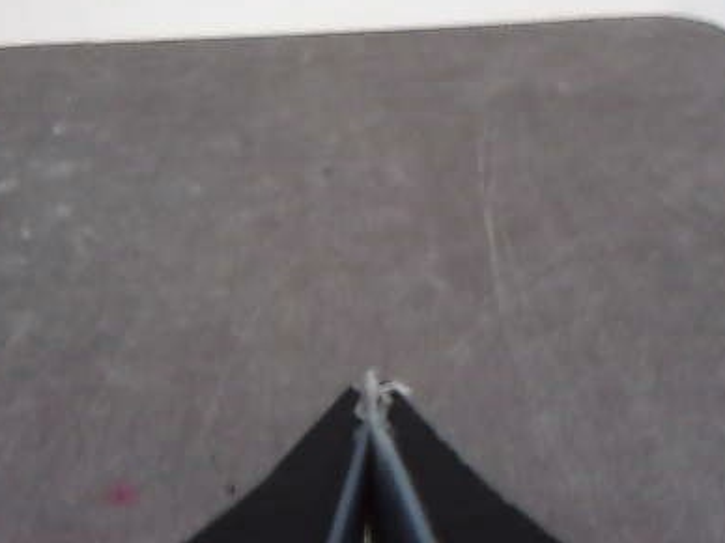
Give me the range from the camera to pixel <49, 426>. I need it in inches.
12.6 in
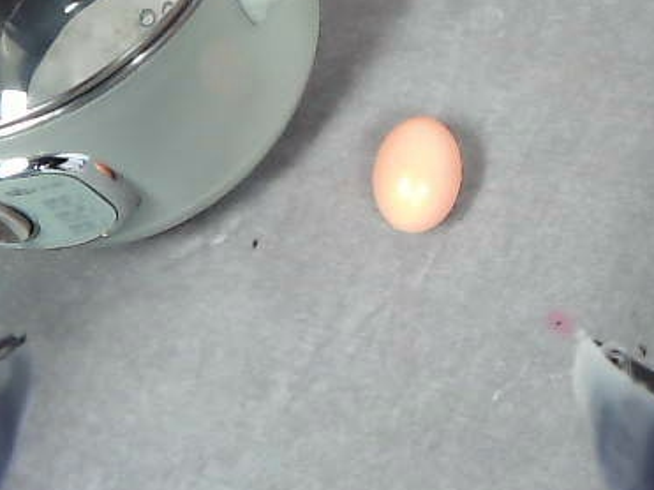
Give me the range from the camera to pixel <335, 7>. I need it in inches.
18.0 in
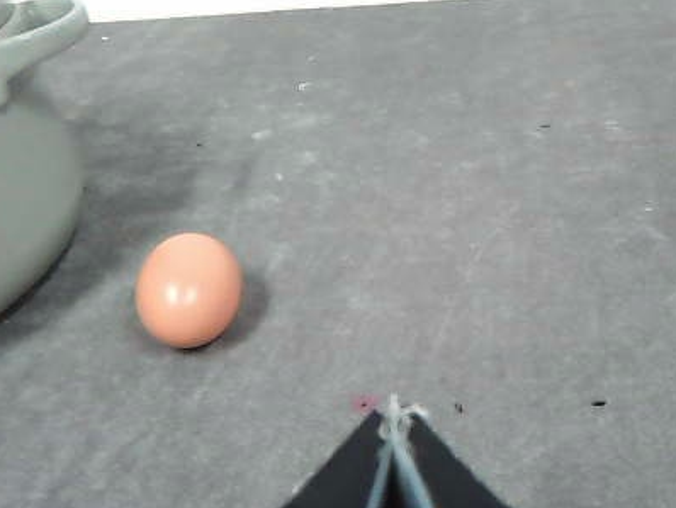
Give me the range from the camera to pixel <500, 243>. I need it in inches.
14.7 in
